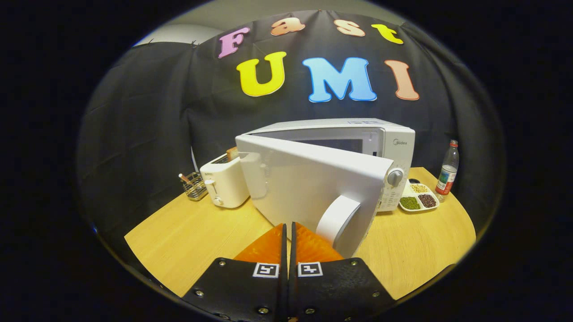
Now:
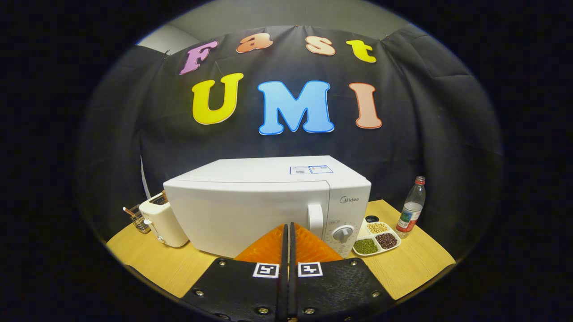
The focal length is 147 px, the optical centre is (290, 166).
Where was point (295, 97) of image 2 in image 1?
[339, 71]
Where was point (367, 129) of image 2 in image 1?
[406, 100]
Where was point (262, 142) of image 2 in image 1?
[313, 109]
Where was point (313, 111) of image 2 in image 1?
[356, 82]
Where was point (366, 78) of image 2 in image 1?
[398, 56]
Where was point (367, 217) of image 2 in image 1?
[410, 179]
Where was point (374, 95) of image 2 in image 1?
[408, 71]
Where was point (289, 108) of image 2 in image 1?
[334, 80]
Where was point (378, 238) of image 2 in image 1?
[420, 197]
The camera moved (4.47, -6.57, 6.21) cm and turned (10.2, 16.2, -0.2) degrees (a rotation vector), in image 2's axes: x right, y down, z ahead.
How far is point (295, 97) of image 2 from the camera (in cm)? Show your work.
In image 1: (339, 71)
Lens distortion: too large to triangulate
Estimated depth ≈ 60.1 cm
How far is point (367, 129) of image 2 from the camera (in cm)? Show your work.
In image 1: (406, 100)
Lens distortion: too large to triangulate
Estimated depth ≈ 61.9 cm
